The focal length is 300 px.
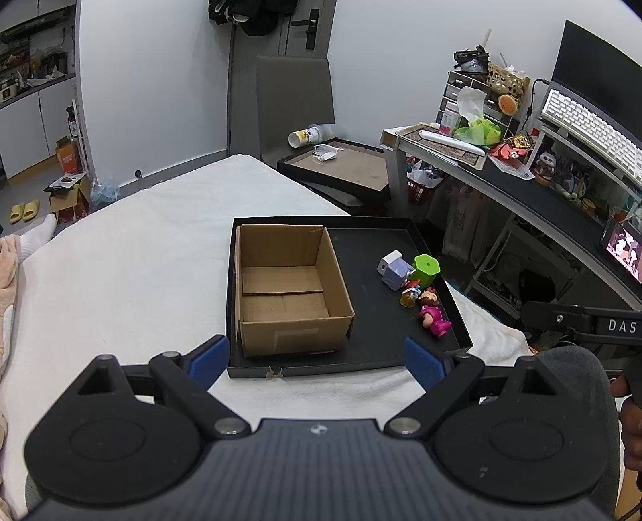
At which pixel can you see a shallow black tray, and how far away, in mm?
(361,360), 430 mm

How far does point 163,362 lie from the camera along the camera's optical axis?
84 mm

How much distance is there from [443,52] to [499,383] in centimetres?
103.9

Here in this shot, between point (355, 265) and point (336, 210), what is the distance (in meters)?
0.19

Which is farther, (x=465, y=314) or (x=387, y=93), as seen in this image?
(x=387, y=93)

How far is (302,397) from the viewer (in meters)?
0.37

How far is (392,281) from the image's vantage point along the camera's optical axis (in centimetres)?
53.2

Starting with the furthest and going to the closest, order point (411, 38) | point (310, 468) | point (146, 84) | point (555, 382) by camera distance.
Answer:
point (146, 84) → point (411, 38) → point (555, 382) → point (310, 468)

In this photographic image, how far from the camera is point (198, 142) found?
63.32 inches

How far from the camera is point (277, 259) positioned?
523mm

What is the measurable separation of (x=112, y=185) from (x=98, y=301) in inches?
44.91

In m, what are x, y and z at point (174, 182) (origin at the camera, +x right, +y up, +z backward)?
(-0.394, 0.233, -0.730)

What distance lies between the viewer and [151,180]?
1.48 metres

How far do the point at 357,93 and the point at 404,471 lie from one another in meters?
1.23

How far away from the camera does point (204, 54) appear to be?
125.4 cm

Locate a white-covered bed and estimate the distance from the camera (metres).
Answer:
(120,260), 0.507 metres

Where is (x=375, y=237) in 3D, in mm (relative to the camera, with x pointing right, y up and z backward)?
(125, 66, -640)

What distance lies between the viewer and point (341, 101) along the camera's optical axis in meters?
1.09

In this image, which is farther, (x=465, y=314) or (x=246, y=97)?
(x=246, y=97)
